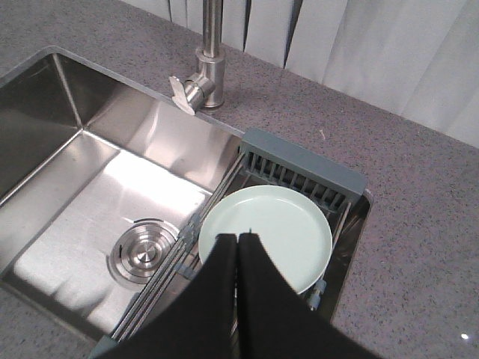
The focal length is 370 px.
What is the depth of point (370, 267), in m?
0.46
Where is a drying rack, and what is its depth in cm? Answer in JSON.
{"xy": [268, 160], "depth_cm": 57.0}
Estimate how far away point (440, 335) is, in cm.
41.4
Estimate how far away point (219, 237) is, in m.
0.11
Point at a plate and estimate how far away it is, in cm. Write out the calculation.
Position in the image: (292, 227)
Edges: (209, 213), (330, 253)
Span in the image = sqrt((330 - 209)^2 + (253 - 213)^2) = 127 px
Actual span ≈ 17.6 cm
Depth = focal length * actual span / span in the image = 370 * 17.6 / 127 = 51.3 cm
